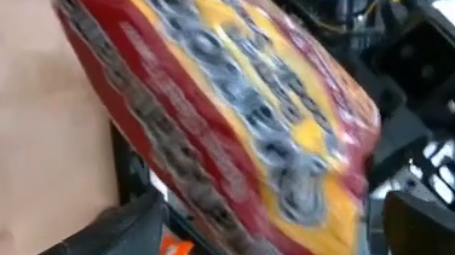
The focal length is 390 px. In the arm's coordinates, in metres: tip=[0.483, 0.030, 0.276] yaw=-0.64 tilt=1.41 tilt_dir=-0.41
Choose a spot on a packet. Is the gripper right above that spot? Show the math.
Packet: at (223, 103)
Spot straight below the gripper: (273, 211)
Offset right in the image ≈ -0.003 m
Offset up in the image ≈ 0.029 m
Image right, in the arm's axes = (cos(yaw), sin(yaw)) = (cos(-0.64), sin(-0.64)) = (0.802, -0.597)
Image up, in the arm's axes = (-sin(yaw), cos(yaw)) = (0.597, 0.802)
Move = offset right × image right + offset up × image up = -0.003 × (0.802, -0.597) + 0.029 × (0.597, 0.802) = (0.015, 0.025) m
New position = tip + move = (0.483, 0.030) + (0.015, 0.025) = (0.498, 0.055) m
Distance to move = √(0.015² + 0.025²) = 0.029 m
Lined up (within 0.02 m)? 0.029 ≥ 0.02, so no
